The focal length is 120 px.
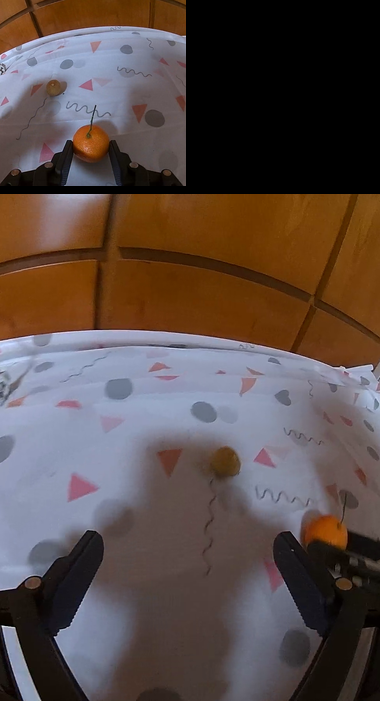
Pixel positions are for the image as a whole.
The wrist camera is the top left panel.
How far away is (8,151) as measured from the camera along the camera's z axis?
0.124 m

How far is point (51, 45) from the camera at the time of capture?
0.329m

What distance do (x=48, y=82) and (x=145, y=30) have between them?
14.10 inches

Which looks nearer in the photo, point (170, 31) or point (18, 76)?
point (18, 76)

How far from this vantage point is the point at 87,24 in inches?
13.22

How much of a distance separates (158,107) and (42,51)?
1.102 ft

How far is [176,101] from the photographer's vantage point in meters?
0.156

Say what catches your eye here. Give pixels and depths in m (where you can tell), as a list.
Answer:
- orange tangerine (91,143): 0.099 m
- small brown kiwi (53,87): 0.179 m
- wooden panel wall (93,10)

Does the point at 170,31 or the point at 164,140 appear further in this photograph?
the point at 170,31

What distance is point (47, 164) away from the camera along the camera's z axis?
0.068 m

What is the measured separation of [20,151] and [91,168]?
10.6 cm

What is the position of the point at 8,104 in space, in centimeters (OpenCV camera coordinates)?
(-17.7, 1.5, 19.3)

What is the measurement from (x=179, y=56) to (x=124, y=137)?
27.8 centimetres

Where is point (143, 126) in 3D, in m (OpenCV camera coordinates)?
(0.067, 0.042, 0.136)

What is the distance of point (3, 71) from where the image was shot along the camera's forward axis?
0.998 feet

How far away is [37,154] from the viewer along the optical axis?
122 millimetres

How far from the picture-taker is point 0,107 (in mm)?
189

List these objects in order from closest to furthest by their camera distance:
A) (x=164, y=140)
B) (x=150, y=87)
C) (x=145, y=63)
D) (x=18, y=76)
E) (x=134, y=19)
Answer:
(x=164, y=140), (x=150, y=87), (x=145, y=63), (x=18, y=76), (x=134, y=19)
